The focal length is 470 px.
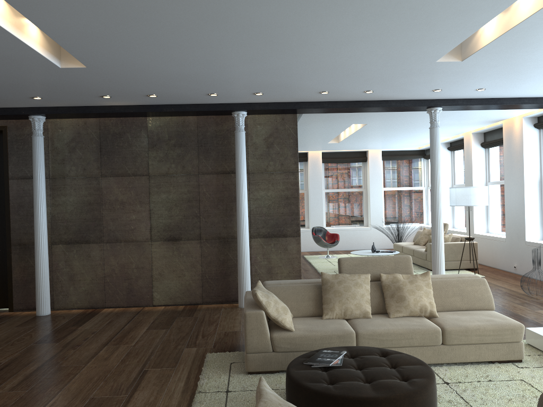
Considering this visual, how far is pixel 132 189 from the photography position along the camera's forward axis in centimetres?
716

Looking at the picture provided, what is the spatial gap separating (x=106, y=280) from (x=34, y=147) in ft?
7.27

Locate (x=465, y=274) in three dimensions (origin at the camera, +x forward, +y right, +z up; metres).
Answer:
(5.15, 2.12, -0.78)

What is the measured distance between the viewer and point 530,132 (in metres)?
8.82

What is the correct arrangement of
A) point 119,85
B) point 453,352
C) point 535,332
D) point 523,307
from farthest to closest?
point 523,307
point 119,85
point 535,332
point 453,352

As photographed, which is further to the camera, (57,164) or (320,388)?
(57,164)

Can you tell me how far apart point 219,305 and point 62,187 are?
9.78 feet

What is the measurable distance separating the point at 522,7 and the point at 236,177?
4224 millimetres

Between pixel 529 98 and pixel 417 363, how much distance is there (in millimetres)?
5260

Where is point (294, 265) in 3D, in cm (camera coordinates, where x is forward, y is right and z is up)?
(728, 35, -96)

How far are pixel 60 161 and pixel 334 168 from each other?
901 centimetres

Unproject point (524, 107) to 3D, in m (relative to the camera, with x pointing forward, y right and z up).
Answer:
(7.22, 3.89, 1.48)

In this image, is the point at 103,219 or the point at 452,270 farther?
the point at 452,270

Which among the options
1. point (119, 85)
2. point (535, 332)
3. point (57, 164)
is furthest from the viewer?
point (57, 164)

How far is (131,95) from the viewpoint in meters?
6.11

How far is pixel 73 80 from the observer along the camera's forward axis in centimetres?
531

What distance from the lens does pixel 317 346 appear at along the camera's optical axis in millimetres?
4205

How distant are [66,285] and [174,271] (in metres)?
1.64

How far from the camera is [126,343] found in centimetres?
532

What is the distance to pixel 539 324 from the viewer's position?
5637 mm

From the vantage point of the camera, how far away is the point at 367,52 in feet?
15.1

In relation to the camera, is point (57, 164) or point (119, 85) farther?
point (57, 164)

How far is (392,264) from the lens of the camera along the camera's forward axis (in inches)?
196
